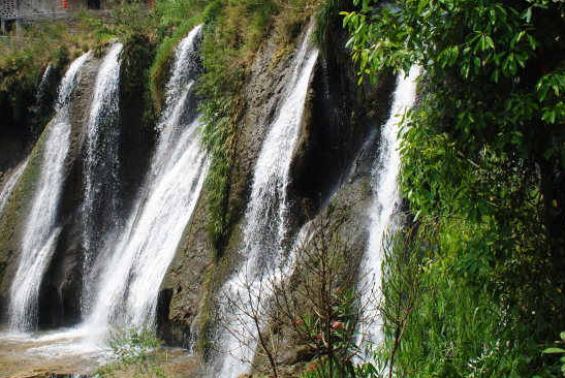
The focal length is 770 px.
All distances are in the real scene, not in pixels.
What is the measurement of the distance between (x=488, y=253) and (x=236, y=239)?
5.74 metres

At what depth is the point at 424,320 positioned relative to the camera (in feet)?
23.7

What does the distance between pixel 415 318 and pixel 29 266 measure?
11.7 m

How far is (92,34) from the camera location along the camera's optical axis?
67.4 ft

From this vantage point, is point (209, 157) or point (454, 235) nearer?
point (454, 235)

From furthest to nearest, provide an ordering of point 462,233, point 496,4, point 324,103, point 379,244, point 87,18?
point 87,18, point 324,103, point 379,244, point 462,233, point 496,4

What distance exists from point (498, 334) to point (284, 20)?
26.1 ft

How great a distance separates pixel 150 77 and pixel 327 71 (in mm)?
6482

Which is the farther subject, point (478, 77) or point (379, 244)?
point (379, 244)

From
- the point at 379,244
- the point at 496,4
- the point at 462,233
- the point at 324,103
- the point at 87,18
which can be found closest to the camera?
the point at 496,4

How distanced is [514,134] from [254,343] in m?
5.35

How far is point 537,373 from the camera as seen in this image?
6.49 meters

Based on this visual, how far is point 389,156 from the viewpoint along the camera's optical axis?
34.0 ft

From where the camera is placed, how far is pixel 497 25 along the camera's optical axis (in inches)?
227

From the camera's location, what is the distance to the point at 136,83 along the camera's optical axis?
1772 centimetres

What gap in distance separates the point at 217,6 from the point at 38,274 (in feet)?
22.4

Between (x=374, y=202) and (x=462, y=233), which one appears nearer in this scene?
(x=462, y=233)

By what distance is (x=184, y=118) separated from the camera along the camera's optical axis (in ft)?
51.3

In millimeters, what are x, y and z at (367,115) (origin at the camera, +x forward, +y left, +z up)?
(11125, -1189, 1054)

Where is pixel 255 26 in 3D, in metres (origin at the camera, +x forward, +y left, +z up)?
(14.01, 0.49, 2.97)

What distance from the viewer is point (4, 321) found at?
16.6 meters

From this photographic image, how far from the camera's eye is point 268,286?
35.0ft

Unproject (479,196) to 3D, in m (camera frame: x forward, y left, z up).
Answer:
(6.49, -1.58, -0.05)
